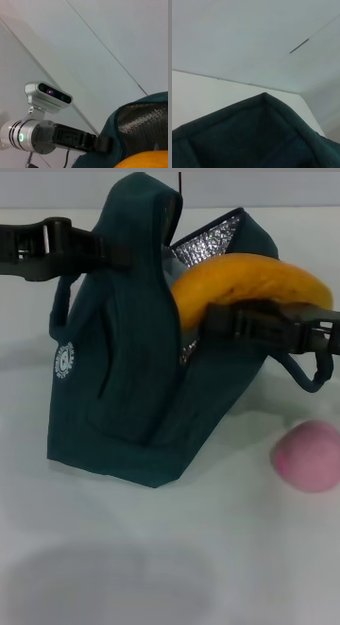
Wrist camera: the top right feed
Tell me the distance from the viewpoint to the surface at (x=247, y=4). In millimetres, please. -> Somewhere near 457 mm.
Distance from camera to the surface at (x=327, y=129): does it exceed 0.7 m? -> yes
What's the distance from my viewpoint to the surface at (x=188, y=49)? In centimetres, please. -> Roughly 48.7 cm.
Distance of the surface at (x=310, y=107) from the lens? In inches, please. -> I'd say 43.2 in.
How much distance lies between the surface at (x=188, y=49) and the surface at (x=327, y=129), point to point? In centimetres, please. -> 124.1 cm
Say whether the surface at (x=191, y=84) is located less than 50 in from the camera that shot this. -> yes
